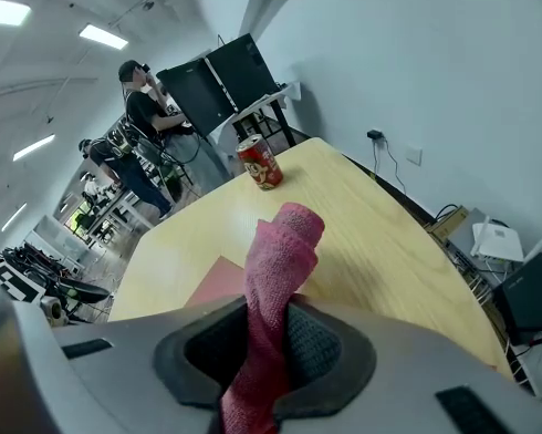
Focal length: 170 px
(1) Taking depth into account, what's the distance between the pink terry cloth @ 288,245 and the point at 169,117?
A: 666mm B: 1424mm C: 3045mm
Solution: B
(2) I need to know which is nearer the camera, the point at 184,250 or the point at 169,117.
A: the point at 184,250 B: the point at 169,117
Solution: A
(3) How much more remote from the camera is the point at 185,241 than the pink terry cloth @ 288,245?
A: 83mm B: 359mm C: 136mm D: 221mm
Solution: D
